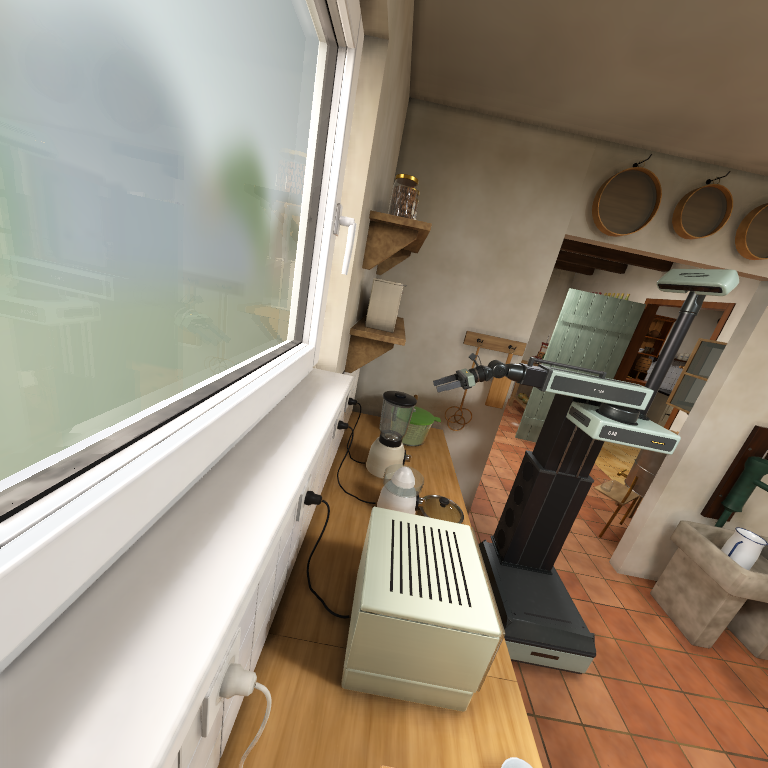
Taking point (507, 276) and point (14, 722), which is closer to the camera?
point (14, 722)

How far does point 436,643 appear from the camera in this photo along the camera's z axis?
0.604m

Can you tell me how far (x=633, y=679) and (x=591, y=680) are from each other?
255mm

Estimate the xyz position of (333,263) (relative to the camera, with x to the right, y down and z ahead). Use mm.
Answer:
(-142, -339, 889)

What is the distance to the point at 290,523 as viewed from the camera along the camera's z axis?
2.380 feet

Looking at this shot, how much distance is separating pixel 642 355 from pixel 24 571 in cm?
759.1

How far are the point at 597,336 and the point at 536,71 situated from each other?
3.437 m

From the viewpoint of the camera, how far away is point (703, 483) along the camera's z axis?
2.085 m

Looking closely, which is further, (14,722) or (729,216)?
(729,216)

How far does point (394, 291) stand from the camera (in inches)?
44.56

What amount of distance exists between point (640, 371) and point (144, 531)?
7.268 metres

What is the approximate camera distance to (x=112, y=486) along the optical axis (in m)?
0.249

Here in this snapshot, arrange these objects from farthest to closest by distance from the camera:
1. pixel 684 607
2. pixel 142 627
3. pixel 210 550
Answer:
pixel 684 607 → pixel 210 550 → pixel 142 627

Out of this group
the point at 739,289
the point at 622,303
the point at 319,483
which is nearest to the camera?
the point at 319,483

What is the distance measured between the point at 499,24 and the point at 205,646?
1.678m

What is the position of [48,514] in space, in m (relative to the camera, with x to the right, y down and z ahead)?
(-0.230, 0.090, 0.217)

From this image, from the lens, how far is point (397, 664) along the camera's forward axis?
2.056ft

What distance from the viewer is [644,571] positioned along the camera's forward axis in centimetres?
232.2

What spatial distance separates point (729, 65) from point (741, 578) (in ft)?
7.592

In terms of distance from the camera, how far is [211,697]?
1.283 feet

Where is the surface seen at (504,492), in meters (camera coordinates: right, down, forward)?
(1.165, 1.049, 3.053)

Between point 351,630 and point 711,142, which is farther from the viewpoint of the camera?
point 711,142

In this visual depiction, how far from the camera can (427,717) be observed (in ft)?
2.117
